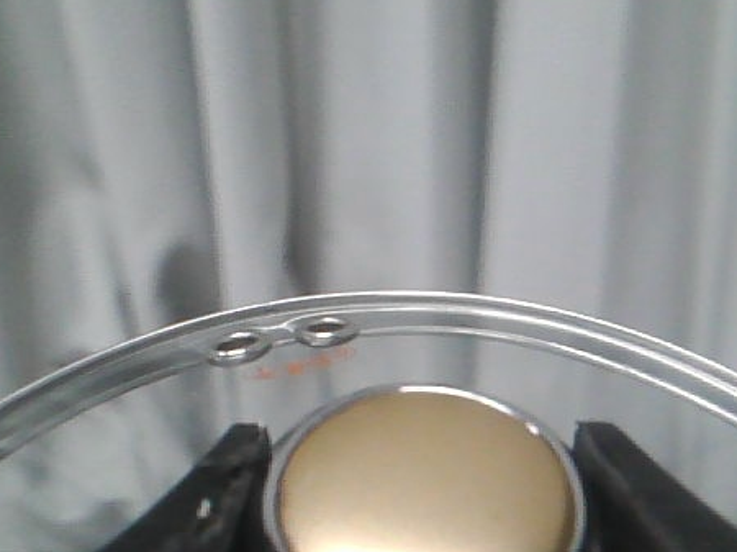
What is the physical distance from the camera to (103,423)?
0.694 feet

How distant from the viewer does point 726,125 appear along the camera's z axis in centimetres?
50.9

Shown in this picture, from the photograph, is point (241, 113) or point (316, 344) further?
point (241, 113)

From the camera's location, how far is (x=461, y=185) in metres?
0.516

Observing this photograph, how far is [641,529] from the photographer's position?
0.276ft

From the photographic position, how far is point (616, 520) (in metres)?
0.092

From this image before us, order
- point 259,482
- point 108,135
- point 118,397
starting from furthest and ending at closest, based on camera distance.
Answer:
point 108,135 > point 118,397 > point 259,482

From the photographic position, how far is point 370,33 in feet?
1.627

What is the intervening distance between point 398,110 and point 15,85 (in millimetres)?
250

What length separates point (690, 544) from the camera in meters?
0.077

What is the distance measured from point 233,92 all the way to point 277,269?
11.9 cm

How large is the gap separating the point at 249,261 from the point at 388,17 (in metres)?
0.174

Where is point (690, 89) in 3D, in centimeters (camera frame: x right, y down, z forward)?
(20.3, -11.8, 50.3)

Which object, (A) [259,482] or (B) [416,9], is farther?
(B) [416,9]

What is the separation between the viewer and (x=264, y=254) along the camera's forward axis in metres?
0.532

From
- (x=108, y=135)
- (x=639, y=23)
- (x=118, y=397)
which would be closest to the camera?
(x=118, y=397)

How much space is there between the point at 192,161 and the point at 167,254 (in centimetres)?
6.3

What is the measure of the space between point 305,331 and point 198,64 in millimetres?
301

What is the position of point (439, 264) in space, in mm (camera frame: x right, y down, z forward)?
(46, -7, 522)

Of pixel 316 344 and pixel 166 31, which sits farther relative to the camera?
pixel 166 31

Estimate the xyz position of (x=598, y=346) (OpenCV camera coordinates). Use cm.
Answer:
(6.5, 2.0, 22.5)

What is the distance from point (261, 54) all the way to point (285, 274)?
144 mm

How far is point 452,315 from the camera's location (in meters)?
0.241
